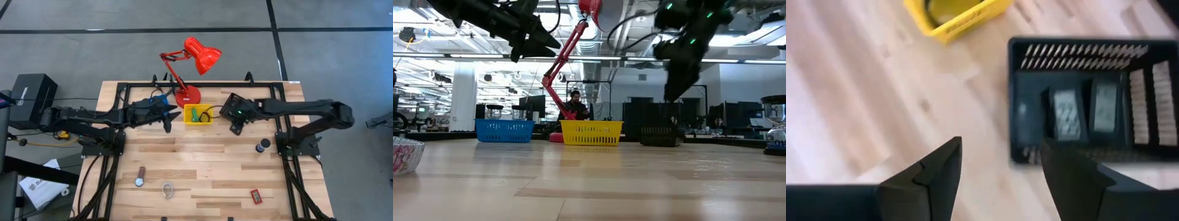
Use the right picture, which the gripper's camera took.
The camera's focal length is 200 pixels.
how far is the black tray seen at (x=1148, y=92) off the gripper centerline, left or right? Answer in cm. Count left as positive. -> -16.1
How far to go forward till I'm level with the black tray seen at (x=1148, y=92)? Answer in cm. -> 10.3
My hand camera: how far up or down to the black tray seen at (x=1148, y=92) from my aim? Answer in cm. Use signs: + is up. -> +0.2
